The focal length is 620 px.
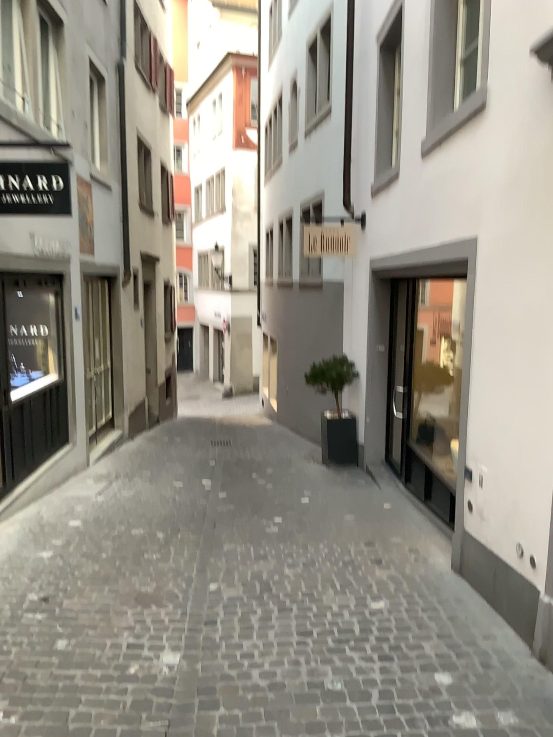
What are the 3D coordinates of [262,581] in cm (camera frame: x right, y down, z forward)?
(-10, 141, 404)

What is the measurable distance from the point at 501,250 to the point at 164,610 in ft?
9.29

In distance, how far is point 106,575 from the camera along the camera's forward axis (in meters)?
4.10

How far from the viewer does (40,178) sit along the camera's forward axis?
4445 mm

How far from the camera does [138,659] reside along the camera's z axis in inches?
120

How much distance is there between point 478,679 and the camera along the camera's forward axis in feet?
9.30

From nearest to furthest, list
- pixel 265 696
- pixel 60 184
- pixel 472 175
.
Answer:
pixel 265 696, pixel 472 175, pixel 60 184

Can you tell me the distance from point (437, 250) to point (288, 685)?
3.02 metres

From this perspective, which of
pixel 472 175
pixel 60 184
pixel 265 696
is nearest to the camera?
pixel 265 696

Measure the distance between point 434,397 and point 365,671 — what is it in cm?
231

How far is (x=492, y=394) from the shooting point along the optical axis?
3.64 m

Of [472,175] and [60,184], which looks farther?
[60,184]

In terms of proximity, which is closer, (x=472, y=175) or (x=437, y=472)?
(x=472, y=175)

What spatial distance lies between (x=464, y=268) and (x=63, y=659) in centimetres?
327

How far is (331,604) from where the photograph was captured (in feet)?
12.0

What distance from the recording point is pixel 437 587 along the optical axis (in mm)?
3867

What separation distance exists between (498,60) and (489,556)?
2.85 m

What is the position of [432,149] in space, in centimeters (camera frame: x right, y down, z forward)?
(115, -162, 460)

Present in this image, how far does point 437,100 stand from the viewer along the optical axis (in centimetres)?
453

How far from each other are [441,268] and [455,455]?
135 centimetres

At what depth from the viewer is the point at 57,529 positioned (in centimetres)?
497

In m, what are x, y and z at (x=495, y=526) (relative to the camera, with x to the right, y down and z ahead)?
(1.27, 0.93, 3.59)

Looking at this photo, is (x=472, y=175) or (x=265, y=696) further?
(x=472, y=175)
